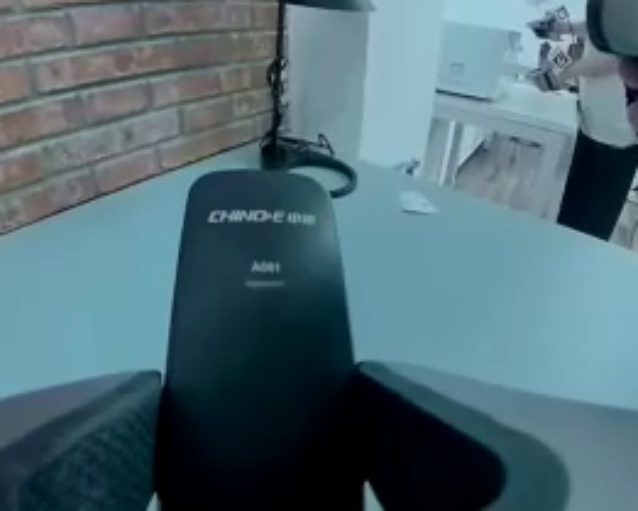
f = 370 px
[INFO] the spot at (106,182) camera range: 51.3 centimeters
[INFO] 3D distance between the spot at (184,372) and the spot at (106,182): 52.8 centimeters
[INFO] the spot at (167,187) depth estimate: 56.1 centimeters
